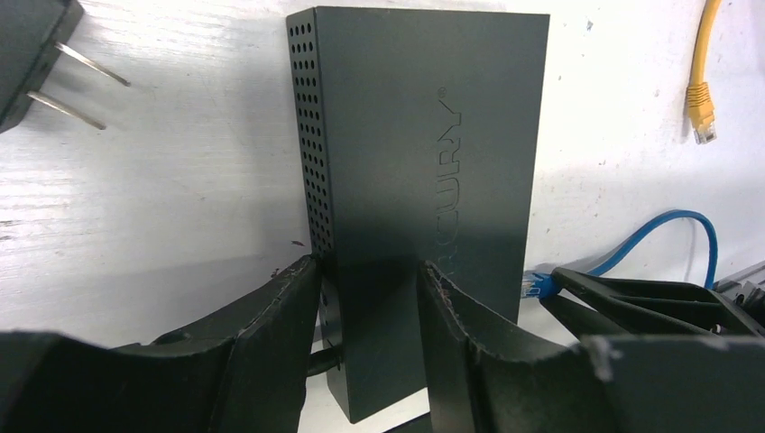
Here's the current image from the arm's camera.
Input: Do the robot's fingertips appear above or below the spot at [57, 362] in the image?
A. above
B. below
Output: A
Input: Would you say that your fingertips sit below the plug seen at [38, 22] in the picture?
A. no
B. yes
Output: B
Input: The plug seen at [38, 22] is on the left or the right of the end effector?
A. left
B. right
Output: A
